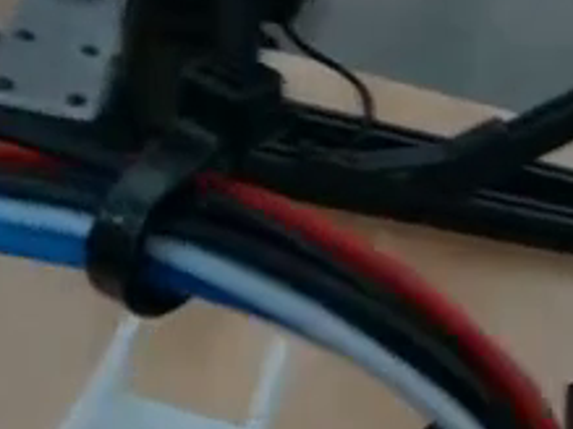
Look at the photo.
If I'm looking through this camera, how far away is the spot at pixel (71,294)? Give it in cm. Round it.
Looks like 35 cm.
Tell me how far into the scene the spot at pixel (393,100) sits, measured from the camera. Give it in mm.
560 mm or so.
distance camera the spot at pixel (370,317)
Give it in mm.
Estimated at 82 mm.
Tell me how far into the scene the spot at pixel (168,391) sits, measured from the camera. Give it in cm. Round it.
The depth is 32 cm.
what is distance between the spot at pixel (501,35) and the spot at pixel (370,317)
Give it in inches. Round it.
My estimate is 121 in.
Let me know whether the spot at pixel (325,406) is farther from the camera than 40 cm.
No
